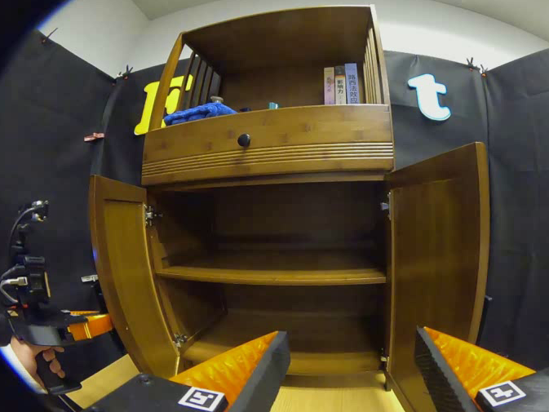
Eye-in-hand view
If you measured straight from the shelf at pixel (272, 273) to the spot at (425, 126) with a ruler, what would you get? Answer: Just about 958mm.
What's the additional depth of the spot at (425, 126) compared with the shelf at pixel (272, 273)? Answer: The spot at (425, 126) is farther by 404mm.
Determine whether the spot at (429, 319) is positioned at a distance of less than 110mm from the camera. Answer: No.
